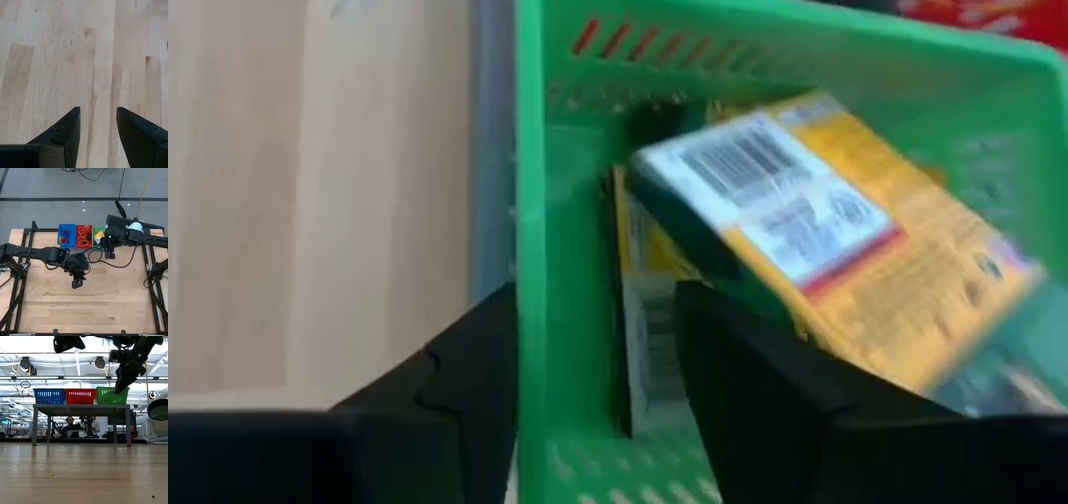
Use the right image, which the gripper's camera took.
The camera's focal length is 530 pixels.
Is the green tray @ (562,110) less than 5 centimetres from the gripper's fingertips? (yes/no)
No.
